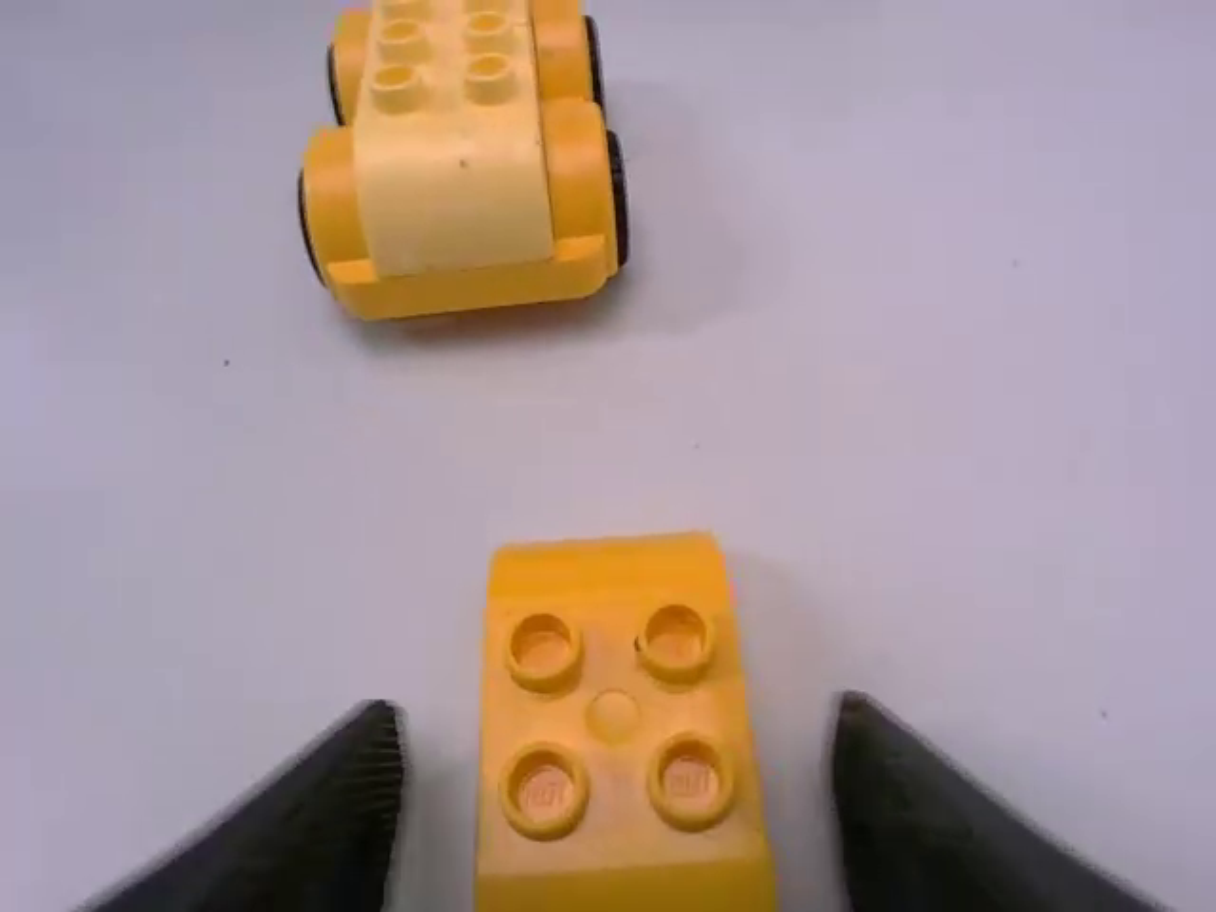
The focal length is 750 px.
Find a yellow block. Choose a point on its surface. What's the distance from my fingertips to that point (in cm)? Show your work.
Where the fingertips would meet: pixel (615, 738), depth ≈ 9.5 cm
Yellow block: pixel (618, 797), depth ≈ 8.0 cm
Forward = object depth - fingertip depth = 8.0 - 9.5 = -1.5 cm
Right of the fingertips ≈ 0.0 cm
Down from the fingertips ≈ 0.1 cm
Distance = sqrt(forward^2 + right^2 + down^2) = sqrt((-1.5)^2 + 0.0^2 + 0.1^2) = 1.5 cm
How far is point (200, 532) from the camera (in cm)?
12.8
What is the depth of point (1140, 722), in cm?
10.4
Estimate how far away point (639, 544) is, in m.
0.101
